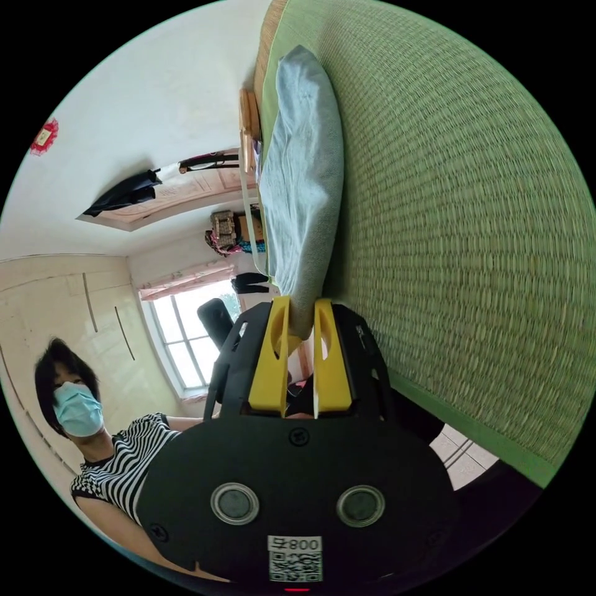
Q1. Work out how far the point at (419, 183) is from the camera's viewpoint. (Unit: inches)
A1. 3.1 in

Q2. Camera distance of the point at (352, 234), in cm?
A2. 16.4 cm

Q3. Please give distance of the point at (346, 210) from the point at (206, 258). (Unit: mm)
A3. 3898 mm

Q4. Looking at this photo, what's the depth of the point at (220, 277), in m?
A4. 3.523 m

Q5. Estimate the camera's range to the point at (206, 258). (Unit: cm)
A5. 335.5 cm

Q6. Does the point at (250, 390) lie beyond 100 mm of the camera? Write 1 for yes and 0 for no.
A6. 0

